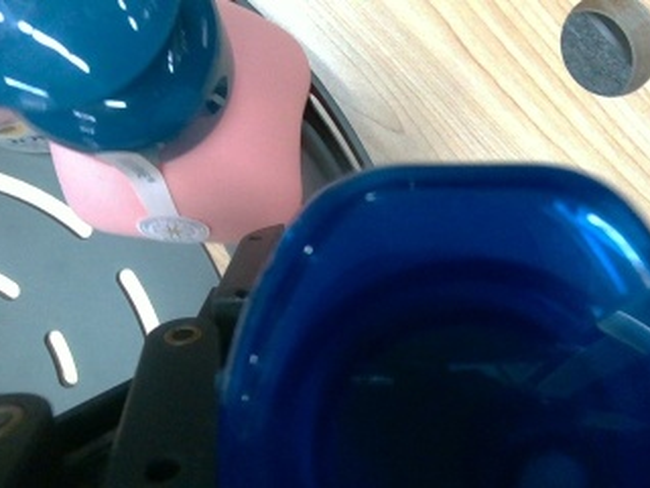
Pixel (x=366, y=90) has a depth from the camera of 20cm.
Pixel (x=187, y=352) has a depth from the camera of 7cm.
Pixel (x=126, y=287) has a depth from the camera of 19cm.
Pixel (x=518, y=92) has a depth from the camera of 21cm.
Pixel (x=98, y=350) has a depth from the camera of 19cm.
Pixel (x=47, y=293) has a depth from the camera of 19cm.
